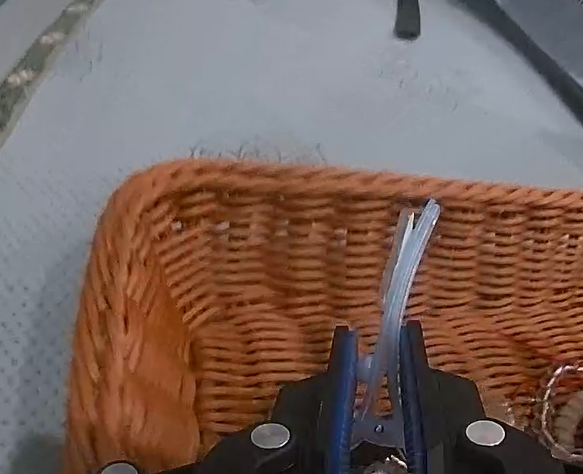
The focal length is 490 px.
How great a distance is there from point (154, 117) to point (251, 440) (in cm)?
28.0

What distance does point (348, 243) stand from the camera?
202mm

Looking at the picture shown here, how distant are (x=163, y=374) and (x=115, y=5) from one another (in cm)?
46.9

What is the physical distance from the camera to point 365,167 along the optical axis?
1.047 ft

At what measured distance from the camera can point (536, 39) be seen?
644mm

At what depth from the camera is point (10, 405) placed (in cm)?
16.5

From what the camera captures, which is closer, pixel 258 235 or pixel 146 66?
pixel 258 235

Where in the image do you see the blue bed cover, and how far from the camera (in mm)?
(220, 59), 407 mm

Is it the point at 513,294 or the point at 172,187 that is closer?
the point at 172,187

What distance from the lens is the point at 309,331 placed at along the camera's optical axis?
202 mm

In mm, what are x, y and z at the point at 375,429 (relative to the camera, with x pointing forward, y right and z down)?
(122, 21, 51)

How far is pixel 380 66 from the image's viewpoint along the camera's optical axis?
1.509 ft

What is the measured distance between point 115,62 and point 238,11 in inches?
7.69

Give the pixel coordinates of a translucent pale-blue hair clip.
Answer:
(403, 282)

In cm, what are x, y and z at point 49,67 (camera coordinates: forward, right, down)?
(35.7, -20.7, -13.5)

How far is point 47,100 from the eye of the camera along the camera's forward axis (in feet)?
1.05

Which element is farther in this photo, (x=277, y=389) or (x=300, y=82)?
(x=300, y=82)

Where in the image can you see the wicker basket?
[300, 202]

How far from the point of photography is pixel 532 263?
0.720 ft

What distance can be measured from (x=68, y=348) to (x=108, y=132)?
0.523 feet
